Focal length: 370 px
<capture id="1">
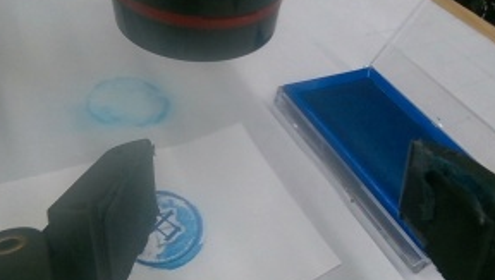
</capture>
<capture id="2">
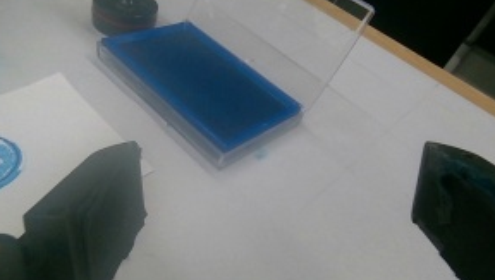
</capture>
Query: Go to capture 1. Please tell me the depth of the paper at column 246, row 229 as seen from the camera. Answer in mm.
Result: around 184 millimetres
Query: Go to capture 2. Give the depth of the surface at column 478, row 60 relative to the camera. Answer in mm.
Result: around 1512 millimetres
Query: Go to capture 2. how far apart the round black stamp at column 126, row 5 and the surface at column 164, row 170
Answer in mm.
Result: around 161 millimetres
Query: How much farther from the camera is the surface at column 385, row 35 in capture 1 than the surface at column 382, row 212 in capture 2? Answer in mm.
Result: 123 millimetres
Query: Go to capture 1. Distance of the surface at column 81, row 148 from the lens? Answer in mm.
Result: around 199 millimetres
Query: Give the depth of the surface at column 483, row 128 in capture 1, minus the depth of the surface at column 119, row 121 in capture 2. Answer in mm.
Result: 51 millimetres
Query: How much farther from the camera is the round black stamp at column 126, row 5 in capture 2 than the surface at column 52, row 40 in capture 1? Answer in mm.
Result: 50 millimetres
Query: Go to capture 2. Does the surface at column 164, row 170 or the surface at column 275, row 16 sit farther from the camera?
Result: the surface at column 275, row 16
